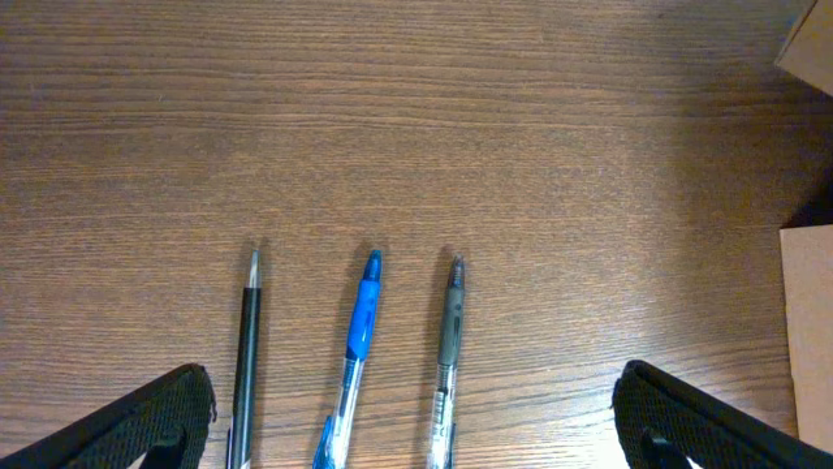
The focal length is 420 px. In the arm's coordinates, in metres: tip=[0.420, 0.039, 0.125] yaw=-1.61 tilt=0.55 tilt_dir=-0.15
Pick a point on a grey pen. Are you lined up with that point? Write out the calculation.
Grey pen: pixel (444, 427)
Where the gripper would land: (398, 319)
Gap right in the image ≈ 0.024 m
Gap up in the image ≈ -0.055 m
Image right, in the arm's axes = (cos(yaw), sin(yaw)) = (cos(-1.61), sin(-1.61)) = (-0.039, -0.999)
Image up, in the arm's axes = (-sin(yaw), cos(yaw)) = (0.999, -0.039)
Move = gap right × image right + gap up × image up = 0.024 × (-0.039, -0.999) + (-0.055) × (0.999, -0.039) = (-0.056, -0.022) m
Goal = tip + move = (0.420, 0.039) + (-0.056, -0.022) = (0.364, 0.017) m
Distance to move = √((-0.056)² + (-0.022)²) = 0.060 m
Lined up (within 0.02 m)? 0.060 ≥ 0.02, so no
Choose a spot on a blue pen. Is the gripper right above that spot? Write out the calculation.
Blue pen: pixel (331, 450)
Where the gripper would land: (398, 319)
Gap right in the image ≈ -0.034 m
Gap up in the image ≈ -0.065 m
Image right, in the arm's axes = (cos(yaw), sin(yaw)) = (cos(-1.61), sin(-1.61)) = (-0.039, -0.999)
Image up, in the arm's axes = (-sin(yaw), cos(yaw)) = (0.999, -0.039)
Move = gap right × image right + gap up × image up = -0.034 × (-0.039, -0.999) + (-0.065) × (0.999, -0.039) = (-0.064, 0.037) m
Goal = tip + move = (0.420, 0.039) + (-0.064, 0.037) = (0.356, 0.076) m
Distance to move = √((-0.064)² + 0.037²) = 0.074 m
Lined up (within 0.02 m)? 0.074 ≥ 0.02, so no
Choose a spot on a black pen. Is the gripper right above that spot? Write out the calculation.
Black pen: pixel (238, 450)
Where the gripper would land: (398, 319)
Gap right in the image ≈ -0.080 m
Gap up in the image ≈ -0.064 m
Image right, in the arm's axes = (cos(yaw), sin(yaw)) = (cos(-1.61), sin(-1.61)) = (-0.039, -0.999)
Image up, in the arm's axes = (-sin(yaw), cos(yaw)) = (0.999, -0.039)
Move = gap right × image right + gap up × image up = -0.080 × (-0.039, -0.999) + (-0.064) × (0.999, -0.039) = (-0.061, 0.082) m
Goal = tip + move = (0.420, 0.039) + (-0.061, 0.082) = (0.359, 0.121) m
Distance to move = √((-0.061)² + 0.082²) = 0.102 m
Lined up (within 0.02 m)? 0.102 ≥ 0.02, so no
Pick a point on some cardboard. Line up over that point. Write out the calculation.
Cardboard: pixel (811, 38)
Where the gripper would land: (398, 319)
Gap right in the image ≈ 0.212 m
Gap up in the image ≈ 0.148 m
Image right, in the arm's axes = (cos(yaw), sin(yaw)) = (cos(-1.61), sin(-1.61)) = (-0.039, -0.999)
Image up, in the arm's axes = (-sin(yaw), cos(yaw)) = (0.999, -0.039)
Move = gap right × image right + gap up × image up = 0.212 × (-0.039, -0.999) + 0.148 × (0.999, -0.039) = (0.140, -0.218) m
Goal = tip + move = (0.420, 0.039) + (0.140, -0.218) = (0.560, -0.179) m
Distance to move = √(0.140² + (-0.218)²) = 0.259 m
Lined up before the move (within 0.02 m)? 0.259 ≥ 0.02, so no
